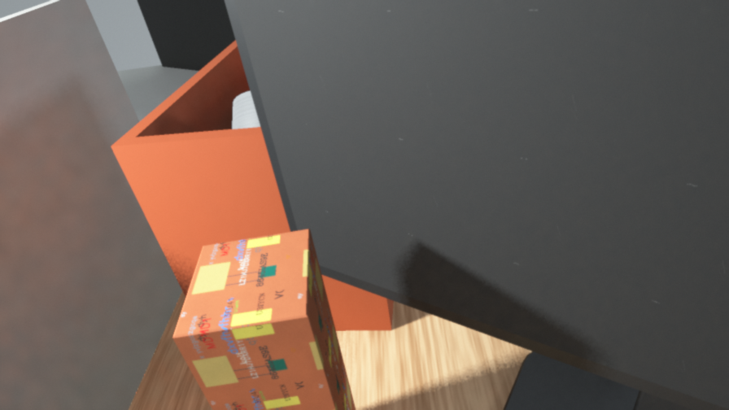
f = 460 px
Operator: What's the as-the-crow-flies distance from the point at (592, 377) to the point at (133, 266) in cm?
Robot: 67.1 cm
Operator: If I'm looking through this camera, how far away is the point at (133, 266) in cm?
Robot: 74.5 cm
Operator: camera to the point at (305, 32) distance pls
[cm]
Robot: 25.1 cm
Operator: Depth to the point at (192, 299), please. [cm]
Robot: 23.0 cm
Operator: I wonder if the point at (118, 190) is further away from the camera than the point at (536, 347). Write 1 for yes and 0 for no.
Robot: 1
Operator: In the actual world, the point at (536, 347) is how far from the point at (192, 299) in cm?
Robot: 20.5 cm
